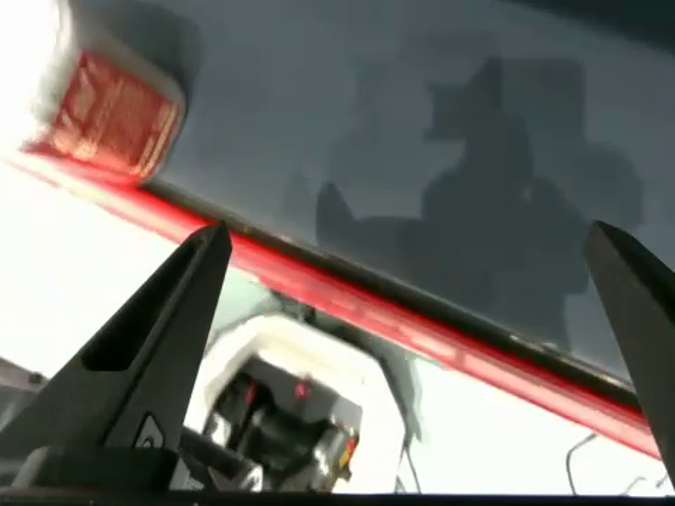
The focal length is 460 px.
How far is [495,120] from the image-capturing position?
0.629 ft

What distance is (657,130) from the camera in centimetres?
17.6

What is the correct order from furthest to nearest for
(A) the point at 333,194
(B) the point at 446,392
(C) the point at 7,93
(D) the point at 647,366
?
(B) the point at 446,392 > (A) the point at 333,194 > (C) the point at 7,93 > (D) the point at 647,366

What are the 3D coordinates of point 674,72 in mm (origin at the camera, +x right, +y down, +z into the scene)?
(135, -73, 176)

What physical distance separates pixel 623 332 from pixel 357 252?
0.386 ft

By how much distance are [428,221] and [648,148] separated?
9.3 centimetres

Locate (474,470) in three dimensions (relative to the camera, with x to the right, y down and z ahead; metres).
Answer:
(0.310, 0.490, 1.023)

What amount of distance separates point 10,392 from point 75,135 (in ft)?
1.055

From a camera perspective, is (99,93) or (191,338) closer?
(191,338)

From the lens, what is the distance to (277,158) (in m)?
0.214

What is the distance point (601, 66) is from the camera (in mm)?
183

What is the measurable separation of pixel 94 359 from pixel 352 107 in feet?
0.516

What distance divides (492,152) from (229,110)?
0.122 meters

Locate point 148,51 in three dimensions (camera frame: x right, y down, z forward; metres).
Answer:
(-0.093, -0.099, 0.234)

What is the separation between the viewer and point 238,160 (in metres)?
0.218

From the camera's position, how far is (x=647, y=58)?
0.586ft

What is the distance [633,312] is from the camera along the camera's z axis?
9.7cm

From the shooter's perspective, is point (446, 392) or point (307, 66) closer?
point (307, 66)

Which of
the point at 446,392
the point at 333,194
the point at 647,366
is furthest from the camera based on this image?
the point at 446,392

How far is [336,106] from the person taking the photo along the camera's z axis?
8.21 inches

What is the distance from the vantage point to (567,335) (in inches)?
7.12

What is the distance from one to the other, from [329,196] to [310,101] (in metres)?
0.045

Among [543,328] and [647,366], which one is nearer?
[647,366]
